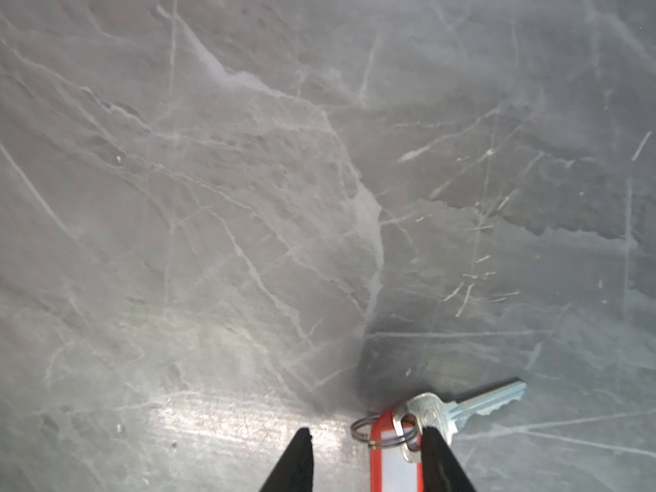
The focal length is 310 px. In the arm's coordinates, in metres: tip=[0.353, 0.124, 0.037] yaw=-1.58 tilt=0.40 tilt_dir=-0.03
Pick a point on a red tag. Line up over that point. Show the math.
Red tag: pixel (397, 477)
Spot straight below the gripper: (362, 400)
Gap right in the image: about 0.013 m
Gap up in the image: about -0.027 m
Image right, in the arm's axes = (cos(yaw), sin(yaw)) = (cos(-1.58), sin(-1.58)) = (-0.009, -1.000)
Image up, in the arm's axes = (-sin(yaw), cos(yaw)) = (1.000, -0.009)
Move = gap right * image right + gap up * image up = 0.013 * (-0.009, -1.000) + (-0.027) * (1.000, -0.009) = (-0.027, -0.013) m
New position = tip + move = (0.353, 0.124) + (-0.027, -0.013) = (0.326, 0.111) m
Length of the move = sqrt((-0.027)^2 + (-0.013)^2) = 0.030 m
Lined up before the move (within 0.02 m)? 0.030 >= 0.02, so no
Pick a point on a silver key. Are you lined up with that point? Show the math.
Silver key: pixel (446, 416)
Spot straight below the gripper: (362, 400)
Gap right in the image: about 0.032 m
Gap up in the image: about -0.006 m
Image right, in the arm's axes = (cos(yaw), sin(yaw)) = (cos(-1.58), sin(-1.58)) = (-0.009, -1.000)
Image up, in the arm's axes = (-sin(yaw), cos(yaw)) = (1.000, -0.009)
Move = gap right * image right + gap up * image up = 0.032 * (-0.009, -1.000) + (-0.006) * (1.000, -0.009) = (-0.006, -0.032) m
New position = tip + move = (0.353, 0.124) + (-0.006, -0.032) = (0.347, 0.092) m
Length of the move = sqrt((-0.006)^2 + (-0.032)^2) = 0.033 m
Lined up (within 0.02 m)? 0.033 >= 0.02, so no
